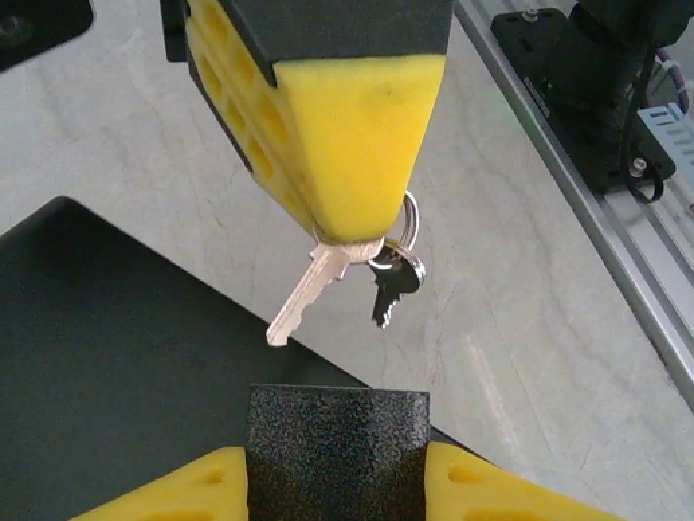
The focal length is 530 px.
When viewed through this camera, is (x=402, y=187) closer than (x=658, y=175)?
Yes

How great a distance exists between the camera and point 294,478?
0.084 metres

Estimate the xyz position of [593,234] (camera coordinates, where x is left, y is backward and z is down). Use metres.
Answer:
(-0.176, -0.379, -0.018)

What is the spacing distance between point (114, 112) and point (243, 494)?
38.9 cm

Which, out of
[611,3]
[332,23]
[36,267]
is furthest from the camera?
[611,3]

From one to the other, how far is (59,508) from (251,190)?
0.284 meters

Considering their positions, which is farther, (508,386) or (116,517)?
(508,386)

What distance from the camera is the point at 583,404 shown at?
309 millimetres

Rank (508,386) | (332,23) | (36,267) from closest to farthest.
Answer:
(332,23) → (36,267) → (508,386)

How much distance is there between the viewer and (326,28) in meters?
0.099

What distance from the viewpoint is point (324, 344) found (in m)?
0.314

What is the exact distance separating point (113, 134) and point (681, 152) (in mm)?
438

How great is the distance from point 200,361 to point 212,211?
24.7 centimetres

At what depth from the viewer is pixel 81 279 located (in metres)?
0.131

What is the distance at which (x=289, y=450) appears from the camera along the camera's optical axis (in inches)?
3.38

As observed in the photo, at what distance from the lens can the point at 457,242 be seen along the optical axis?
0.361 m

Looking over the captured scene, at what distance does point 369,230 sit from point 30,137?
0.360 m

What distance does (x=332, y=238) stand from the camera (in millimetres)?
115

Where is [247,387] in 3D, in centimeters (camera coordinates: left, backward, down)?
(2.3, -12.0, 2.9)

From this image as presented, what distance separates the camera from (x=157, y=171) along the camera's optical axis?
0.370 m

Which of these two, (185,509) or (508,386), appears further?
(508,386)

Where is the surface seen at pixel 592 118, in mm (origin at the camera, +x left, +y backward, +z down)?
(-192, -419, -110)

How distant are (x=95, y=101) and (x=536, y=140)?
0.343 m
